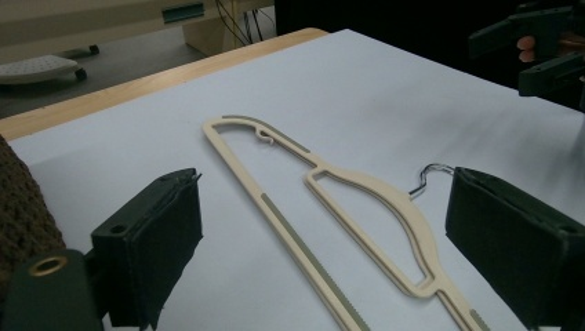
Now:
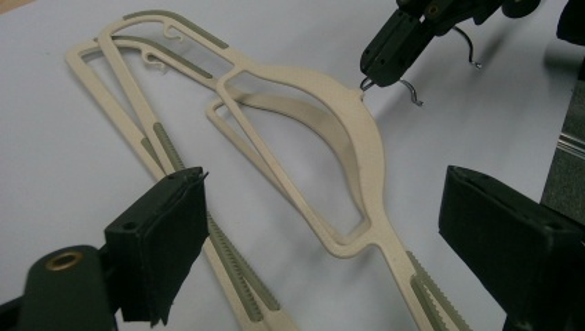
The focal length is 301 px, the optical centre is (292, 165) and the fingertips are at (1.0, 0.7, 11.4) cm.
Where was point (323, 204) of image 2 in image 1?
[396, 261]
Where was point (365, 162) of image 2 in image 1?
[422, 237]
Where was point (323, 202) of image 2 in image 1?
[396, 259]
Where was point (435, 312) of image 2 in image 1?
out of view
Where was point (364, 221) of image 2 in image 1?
[428, 277]
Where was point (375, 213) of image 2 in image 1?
[436, 269]
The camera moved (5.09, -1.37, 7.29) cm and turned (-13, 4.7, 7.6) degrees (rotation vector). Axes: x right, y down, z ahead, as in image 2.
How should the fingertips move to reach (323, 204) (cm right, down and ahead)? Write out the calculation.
In image 1: (396, 261)
Lens distortion: small
Corrected for the turn = (396, 261) rotated by (13, -4.7, -7.6) degrees = (372, 177)
Parallax in x = 372 - 323 = 49 px
Pixels from centre = 372 - 292 = 80 px
Depth = (focal length * move right - pixels from centre * move ahead) / parallax = (301 * 5.09 - 80 * 7.29) / 49 = (1532.09 - 583.2) / 49 = 948.89 / 49 = 19.4 cm
Right of the camera = (x - centre x) * depth / focal length = (323 - 292) * 19.4 / 301 = 2.0 cm
Down from the camera = (y - centre y) * depth / focal length = (204 - 165) * 19.4 / 301 = 2.5 cm
From the fingertips = (right, down, depth) - fingertips = (2.0, 2.5, 19.4) - (1.0, 0.7, 11.4) = (1.0, 1.8, 8.0) cm
Between the fingers? no
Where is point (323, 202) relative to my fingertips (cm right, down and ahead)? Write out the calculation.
In image 1: (396, 259)
Lens distortion: small
Corrected for the turn = (396, 259) rotated by (13, -4.7, -7.6) degrees = (372, 175)
Parallax in x = 372 - 323 = 49 px
Pixels from centre = 372 - 292 = 80 px
Depth = (focal length * move right - pixels from centre * move ahead) / parallax = (301 * 5.09 - 80 * 7.29) / 49 = (1532.09 - 583.2) / 49 = 948.89 / 49 = 19.4 cm
Right of the camera = (x - centre x) * depth / focal length = (323 - 292) * 19.4 / 301 = 2.0 cm
Down from the camera = (y - centre y) * depth / focal length = (202 - 165) * 19.4 / 301 = 2.4 cm
From the fingertips = (right, down, depth) - fingertips = (2.0, 2.4, 19.4) - (1.0, 0.7, 11.4) = (1.0, 1.7, 8.0) cm
Between the fingers? no
